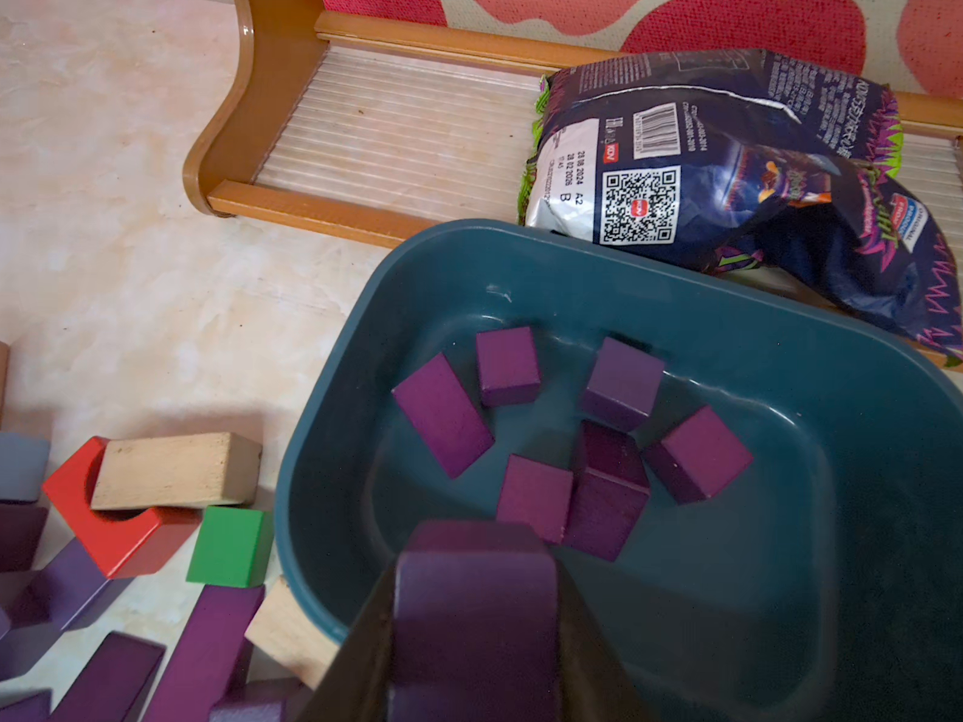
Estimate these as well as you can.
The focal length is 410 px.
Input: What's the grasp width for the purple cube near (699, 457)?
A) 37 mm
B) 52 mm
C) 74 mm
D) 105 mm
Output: A) 37 mm
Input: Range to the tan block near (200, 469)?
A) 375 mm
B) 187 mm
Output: B) 187 mm
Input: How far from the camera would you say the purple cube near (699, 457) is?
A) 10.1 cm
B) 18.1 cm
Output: B) 18.1 cm
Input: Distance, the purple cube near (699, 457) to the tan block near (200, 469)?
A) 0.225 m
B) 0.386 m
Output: A) 0.225 m
